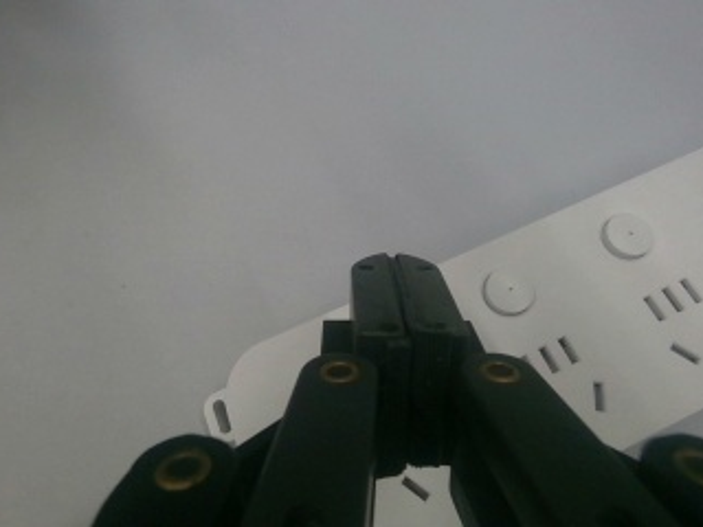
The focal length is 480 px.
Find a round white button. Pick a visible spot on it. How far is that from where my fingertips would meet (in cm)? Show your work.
Where the fingertips would meet: pixel (377, 291), depth ≈ 11.2 cm
Round white button: pixel (627, 231), depth ≈ 14.7 cm
Forward = object depth − fingertip depth = 14.7 − 11.2 = 3.5 cm
Right of the fingertips ≈ 8.0 cm
Down from the fingertips ≈ -1.6 cm
Straight-line distance = √(forward² + right² + down²) = √(3.5² + 8.0² + (-1.6)²) = 8.9 cm
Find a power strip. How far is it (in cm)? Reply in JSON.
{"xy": [640, 293], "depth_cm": 14.1}
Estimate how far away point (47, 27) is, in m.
0.235
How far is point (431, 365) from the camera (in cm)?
7.5
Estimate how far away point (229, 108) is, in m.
0.213
